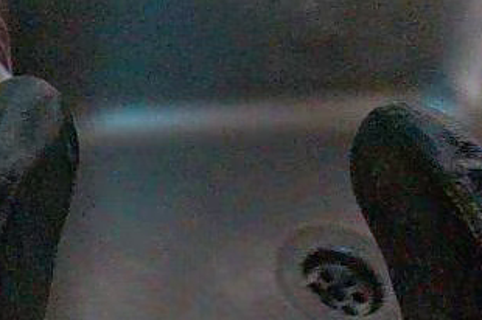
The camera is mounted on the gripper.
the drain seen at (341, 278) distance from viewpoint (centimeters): 37.7
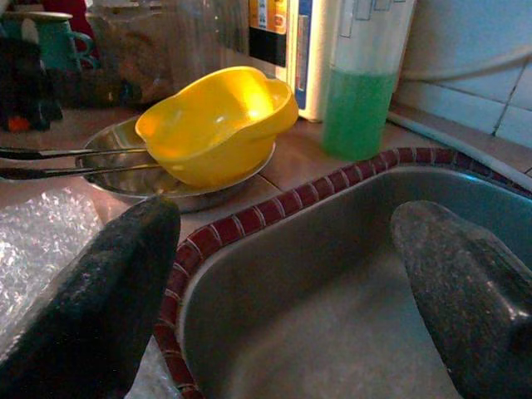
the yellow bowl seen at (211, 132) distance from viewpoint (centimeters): 30.5
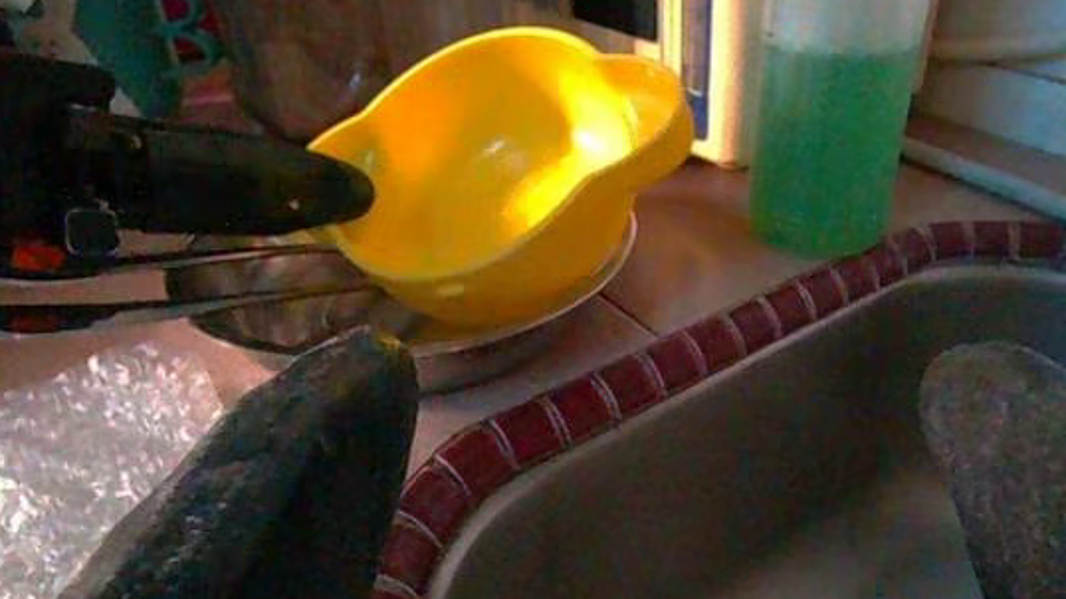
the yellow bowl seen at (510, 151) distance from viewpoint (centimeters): 30.4
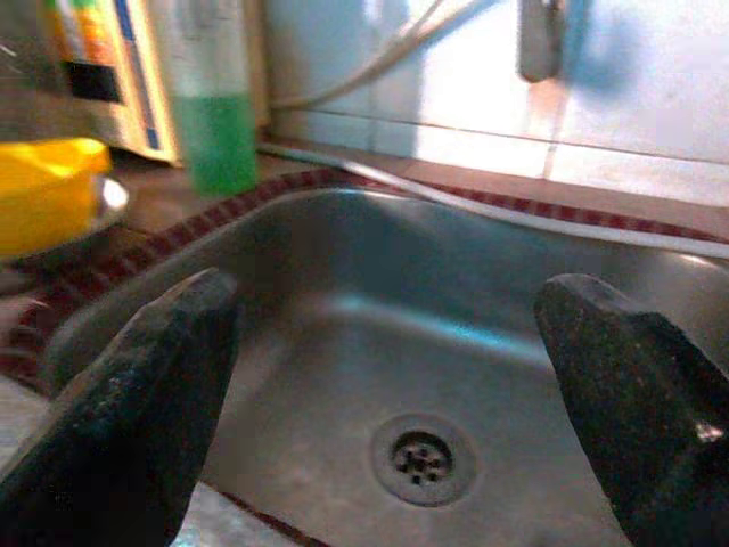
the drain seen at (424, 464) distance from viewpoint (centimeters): 36.2
